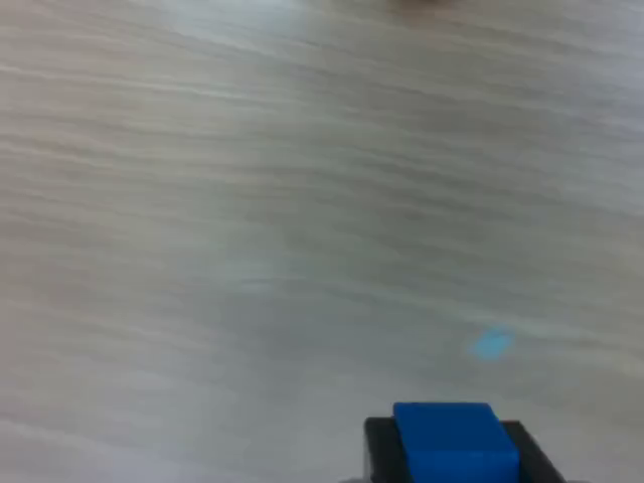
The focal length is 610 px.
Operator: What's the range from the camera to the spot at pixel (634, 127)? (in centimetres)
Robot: 22.0 cm
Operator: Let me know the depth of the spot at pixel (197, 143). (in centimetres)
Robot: 23.6 cm
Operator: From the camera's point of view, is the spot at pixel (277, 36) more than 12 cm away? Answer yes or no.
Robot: Yes
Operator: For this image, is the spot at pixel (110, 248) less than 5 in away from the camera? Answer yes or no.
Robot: No
